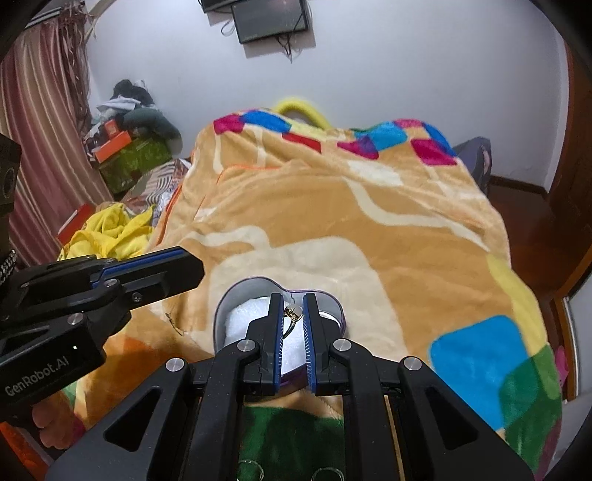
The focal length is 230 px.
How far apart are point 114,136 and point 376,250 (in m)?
1.640

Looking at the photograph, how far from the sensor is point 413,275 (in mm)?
189

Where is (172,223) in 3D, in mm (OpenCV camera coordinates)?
(-267, -50, 478)

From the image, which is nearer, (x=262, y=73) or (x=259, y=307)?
(x=259, y=307)

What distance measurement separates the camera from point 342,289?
7.84 inches

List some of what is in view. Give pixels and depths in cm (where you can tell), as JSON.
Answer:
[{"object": "purple heart-shaped jewelry box", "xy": [229, 307], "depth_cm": 18.0}, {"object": "orange patterned blanket", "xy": [351, 222], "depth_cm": 24.2}, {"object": "gold ring", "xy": [292, 314]}]

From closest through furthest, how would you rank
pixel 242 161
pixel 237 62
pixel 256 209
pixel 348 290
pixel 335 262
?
pixel 348 290 → pixel 335 262 → pixel 256 209 → pixel 242 161 → pixel 237 62

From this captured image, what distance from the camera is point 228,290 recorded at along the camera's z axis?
7.35 inches

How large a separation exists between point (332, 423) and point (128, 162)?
1678mm

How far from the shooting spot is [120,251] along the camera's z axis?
0.438 meters

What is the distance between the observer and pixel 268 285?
0.622 ft

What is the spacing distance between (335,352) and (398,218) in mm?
209

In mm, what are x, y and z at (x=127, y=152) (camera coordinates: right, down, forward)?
(-1080, -620, 1155)

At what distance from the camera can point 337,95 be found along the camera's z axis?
1084 mm

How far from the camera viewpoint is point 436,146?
468 millimetres

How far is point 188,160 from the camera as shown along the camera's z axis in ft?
3.037

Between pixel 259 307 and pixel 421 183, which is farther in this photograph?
pixel 421 183

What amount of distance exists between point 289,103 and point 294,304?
1.314 meters
